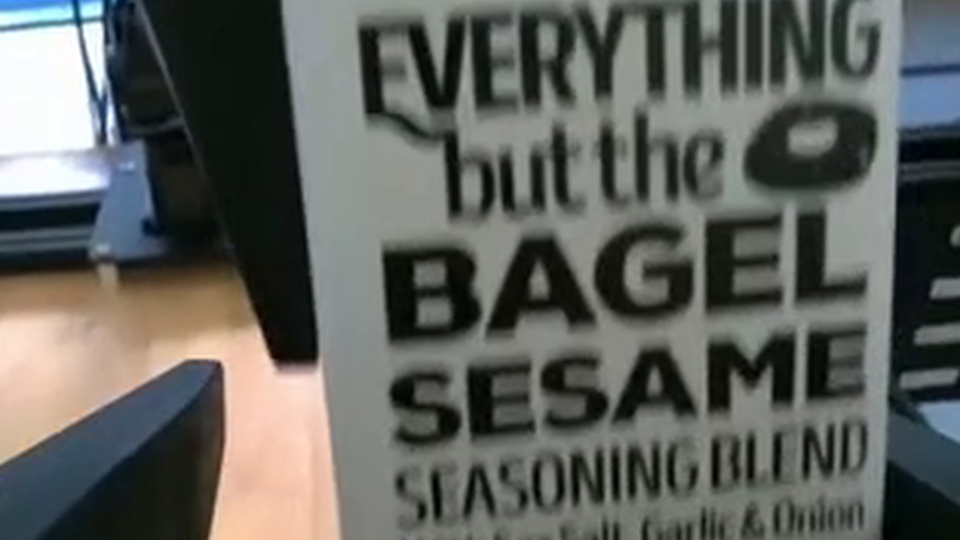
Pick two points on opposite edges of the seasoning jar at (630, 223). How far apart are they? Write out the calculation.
Physical span: about 4.0 cm
Edge pixels: (308, 223), (894, 223)
Span in pixels = 894 - 308 = 586 px
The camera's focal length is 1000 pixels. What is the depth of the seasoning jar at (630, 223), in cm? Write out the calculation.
Distance = focal length * physical span / span in pixels = 1000 * 4.0 / 586 = 6.8 cm
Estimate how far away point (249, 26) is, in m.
0.080
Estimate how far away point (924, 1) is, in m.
3.287
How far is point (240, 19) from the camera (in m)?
0.080
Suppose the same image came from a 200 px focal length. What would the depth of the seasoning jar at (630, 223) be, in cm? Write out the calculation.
Distance = focal length * physical span / span in pixels = 200 * 4.0 / 586 = 1.4 cm
